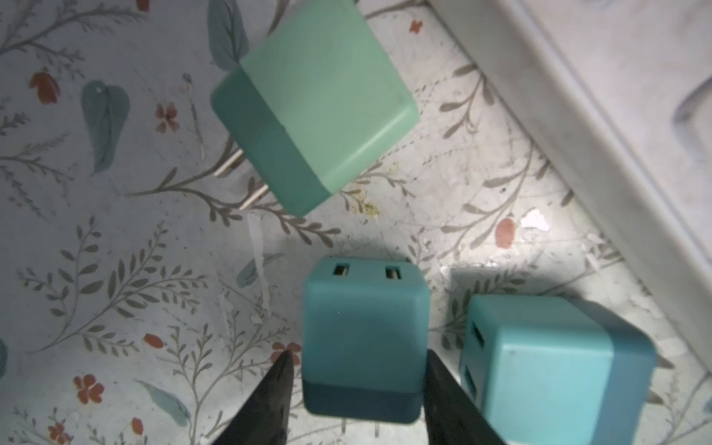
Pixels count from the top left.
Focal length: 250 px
The horizontal and vertical correction to target the teal cube plug at (363, 338) is 0.003 m to the right and 0.024 m up.
The side-to-side move that centers the gripper on the mint-green plug at (315, 115) is 0.010 m to the left.
In the left-right direction, the long white power strip at (577, 115) is displaced from the claw by 0.053 m to the right.
